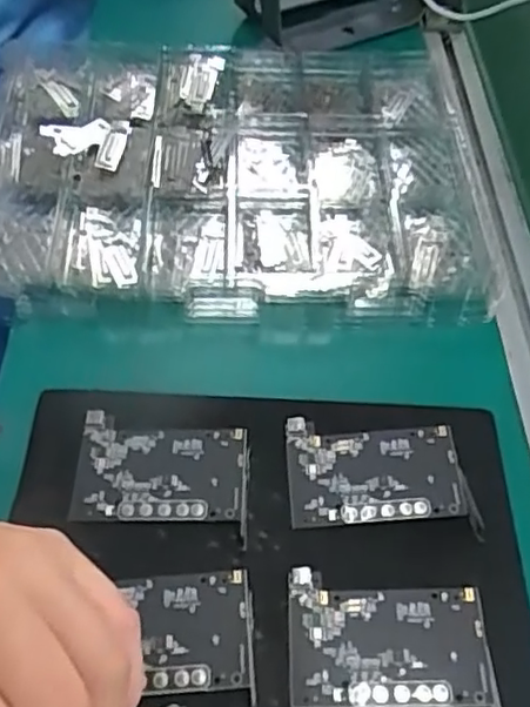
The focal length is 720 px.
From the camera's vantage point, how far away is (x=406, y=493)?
35.9cm

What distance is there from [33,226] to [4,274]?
0.04 metres

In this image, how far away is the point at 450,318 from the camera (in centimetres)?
44.1

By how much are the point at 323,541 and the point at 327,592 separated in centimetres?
2.7

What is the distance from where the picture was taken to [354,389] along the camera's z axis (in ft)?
1.34

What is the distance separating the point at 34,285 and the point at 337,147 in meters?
0.23

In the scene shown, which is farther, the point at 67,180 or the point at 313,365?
the point at 67,180

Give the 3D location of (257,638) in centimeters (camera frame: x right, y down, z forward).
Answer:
(-0.3, 12.9, 32.9)

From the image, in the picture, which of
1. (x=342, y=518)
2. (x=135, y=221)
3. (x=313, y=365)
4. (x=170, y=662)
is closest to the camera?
(x=170, y=662)

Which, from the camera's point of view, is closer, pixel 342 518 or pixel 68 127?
pixel 342 518

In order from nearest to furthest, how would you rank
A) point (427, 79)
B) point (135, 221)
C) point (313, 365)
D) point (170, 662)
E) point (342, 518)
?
point (170, 662), point (342, 518), point (313, 365), point (135, 221), point (427, 79)

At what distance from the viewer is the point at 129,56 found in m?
0.56

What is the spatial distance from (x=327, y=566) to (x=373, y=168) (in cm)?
28.9

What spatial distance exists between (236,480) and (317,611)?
72 millimetres

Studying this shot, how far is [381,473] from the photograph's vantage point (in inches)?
14.37

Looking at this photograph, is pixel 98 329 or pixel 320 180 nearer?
pixel 98 329

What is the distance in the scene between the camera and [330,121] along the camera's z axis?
20.69 inches

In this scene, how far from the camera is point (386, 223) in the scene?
0.47m

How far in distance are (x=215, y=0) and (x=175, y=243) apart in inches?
12.29

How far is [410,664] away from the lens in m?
0.31

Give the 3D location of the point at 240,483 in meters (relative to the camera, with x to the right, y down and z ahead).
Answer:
(-0.012, 0.064, 0.356)

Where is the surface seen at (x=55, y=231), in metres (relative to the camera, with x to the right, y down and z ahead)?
(-0.135, -0.079, 0.468)

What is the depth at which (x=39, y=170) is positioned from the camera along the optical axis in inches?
19.55
